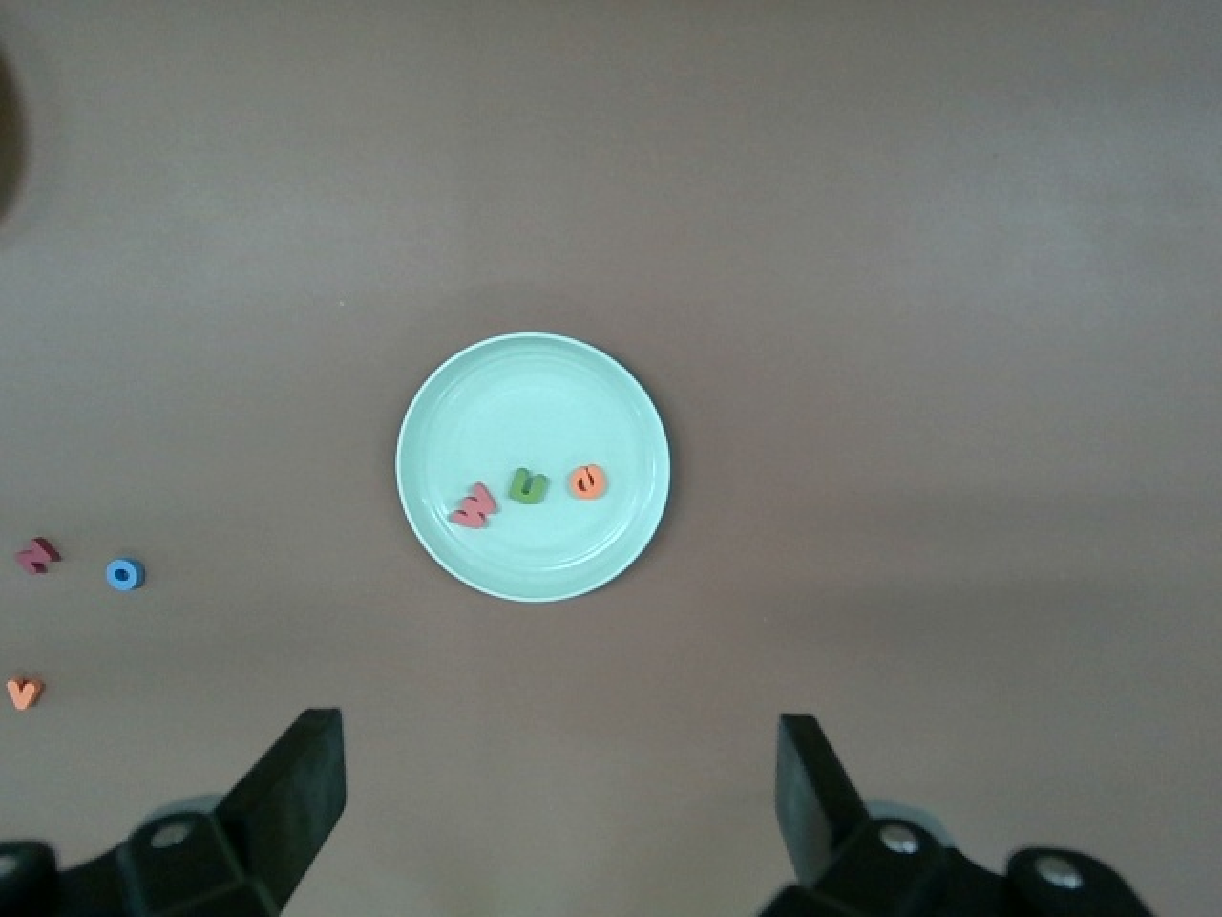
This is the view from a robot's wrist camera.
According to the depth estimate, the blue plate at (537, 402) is 55 centimeters from the camera.
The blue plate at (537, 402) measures 20 centimeters across.
